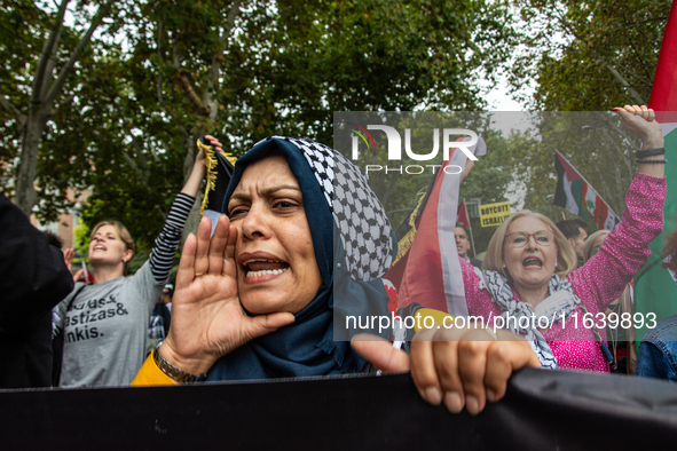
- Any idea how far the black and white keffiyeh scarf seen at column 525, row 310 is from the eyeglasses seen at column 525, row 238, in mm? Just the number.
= 200
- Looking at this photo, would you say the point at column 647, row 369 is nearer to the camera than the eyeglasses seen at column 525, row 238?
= No.
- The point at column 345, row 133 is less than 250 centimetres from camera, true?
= Yes.
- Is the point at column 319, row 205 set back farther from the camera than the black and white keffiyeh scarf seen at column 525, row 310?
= Yes.
